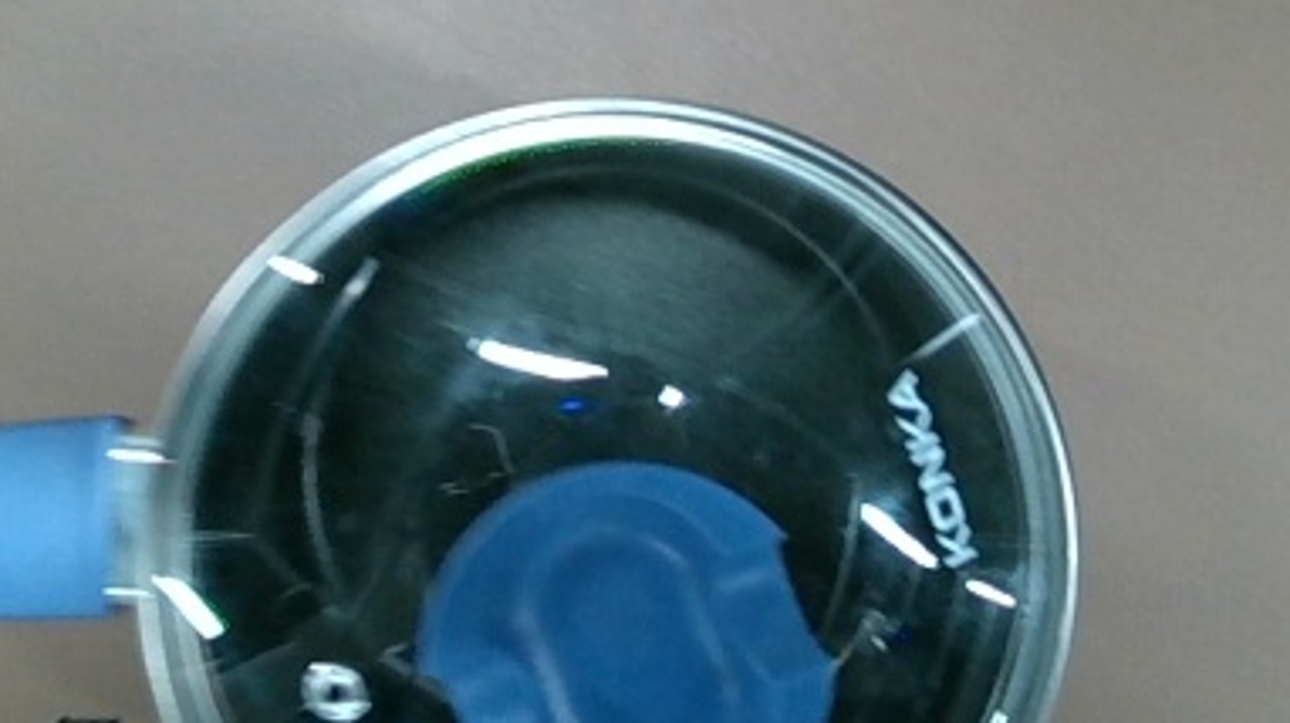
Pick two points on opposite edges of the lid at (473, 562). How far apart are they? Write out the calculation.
Real size ≈ 17.2 cm
Endpoints: (146, 562), (1072, 562)
Size in pixels = 1072 - 146 = 926 px
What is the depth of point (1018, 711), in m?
0.248
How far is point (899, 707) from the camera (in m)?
0.252
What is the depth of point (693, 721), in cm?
19.0
